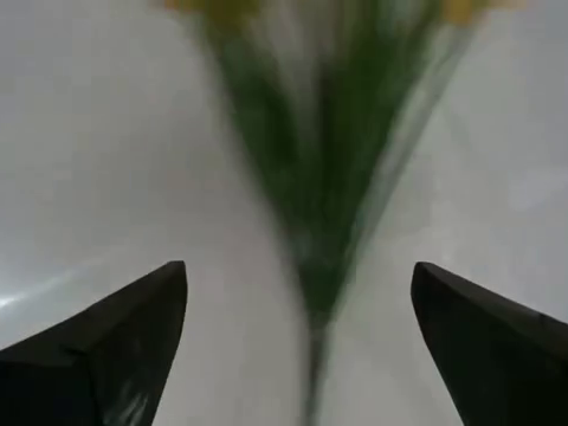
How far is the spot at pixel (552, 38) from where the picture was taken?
144 millimeters.

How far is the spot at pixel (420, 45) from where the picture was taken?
146 millimeters.

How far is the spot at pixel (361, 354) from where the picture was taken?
180 millimeters.

